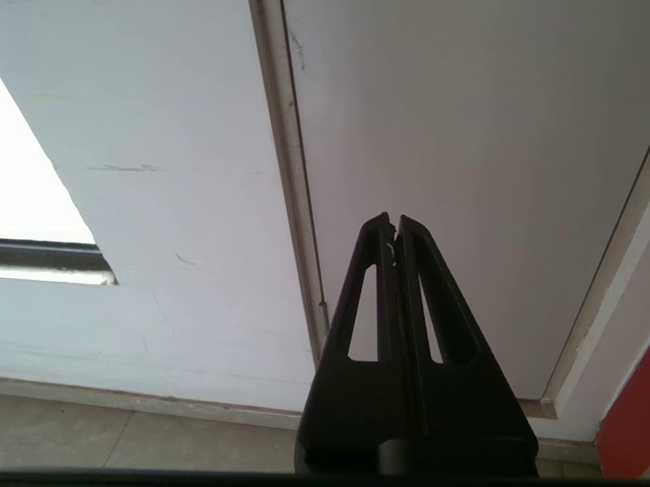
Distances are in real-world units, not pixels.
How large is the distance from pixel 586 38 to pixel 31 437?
1.583m

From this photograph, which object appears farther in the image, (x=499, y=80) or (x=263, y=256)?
(x=263, y=256)

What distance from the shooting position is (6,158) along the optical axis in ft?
2.875

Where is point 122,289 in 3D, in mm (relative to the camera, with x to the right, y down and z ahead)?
(-429, 99, 962)

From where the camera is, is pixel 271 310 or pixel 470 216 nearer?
pixel 470 216

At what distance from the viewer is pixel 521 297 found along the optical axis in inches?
32.01

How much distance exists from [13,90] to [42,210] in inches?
12.95

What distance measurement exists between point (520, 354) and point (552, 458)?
0.377 m

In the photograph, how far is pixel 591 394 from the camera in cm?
90.2

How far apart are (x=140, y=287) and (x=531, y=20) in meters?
0.845

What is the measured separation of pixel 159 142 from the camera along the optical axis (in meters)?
0.703

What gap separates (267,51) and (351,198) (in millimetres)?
260

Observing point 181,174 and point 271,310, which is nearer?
point 181,174

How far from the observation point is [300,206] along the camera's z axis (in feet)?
2.552

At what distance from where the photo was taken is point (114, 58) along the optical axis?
0.629 metres

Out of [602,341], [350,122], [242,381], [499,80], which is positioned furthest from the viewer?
[242,381]

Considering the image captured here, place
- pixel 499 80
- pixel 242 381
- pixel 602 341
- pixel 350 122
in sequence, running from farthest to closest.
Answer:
pixel 242 381 → pixel 602 341 → pixel 350 122 → pixel 499 80

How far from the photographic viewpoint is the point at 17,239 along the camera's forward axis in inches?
40.45

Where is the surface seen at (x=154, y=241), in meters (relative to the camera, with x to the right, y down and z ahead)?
(-0.319, -0.003, 0.848)

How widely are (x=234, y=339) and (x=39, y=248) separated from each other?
47.5 centimetres

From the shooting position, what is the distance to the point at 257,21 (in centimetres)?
57.4

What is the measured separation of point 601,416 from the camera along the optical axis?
3.077 feet

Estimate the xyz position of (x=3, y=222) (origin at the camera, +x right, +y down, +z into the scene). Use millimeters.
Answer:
(-694, -46, 998)
